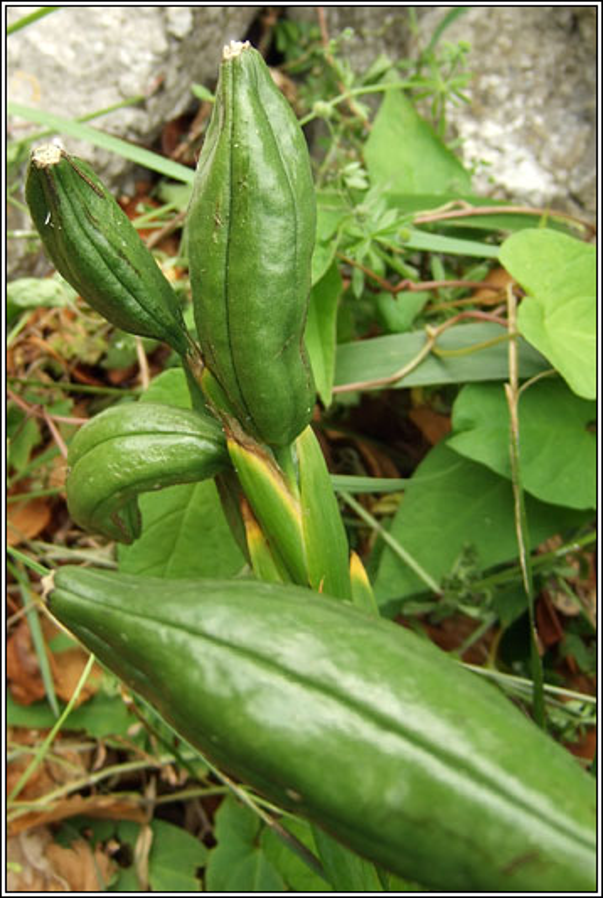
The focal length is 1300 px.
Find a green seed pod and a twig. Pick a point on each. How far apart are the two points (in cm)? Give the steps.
Green seed pod: at (347, 728), depth ≈ 14.5 cm
Twig: at (522, 507), depth ≈ 22.2 cm
Offset in the image plane ≈ 3.9 cm
Depth offset = 22.2 - 14.5 = 7.7 cm
Total distance = sqrt(offset in the image plane^2 + depth offset^2) = sqrt(3.9^2 + 7.7^2) = 8.6 cm
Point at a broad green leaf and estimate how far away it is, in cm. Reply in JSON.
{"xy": [458, 523], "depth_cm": 24.6}
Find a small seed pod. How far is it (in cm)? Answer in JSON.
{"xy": [100, 248], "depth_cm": 17.0}
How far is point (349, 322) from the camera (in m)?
0.260
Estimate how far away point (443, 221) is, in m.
0.263
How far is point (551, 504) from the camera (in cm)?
24.4
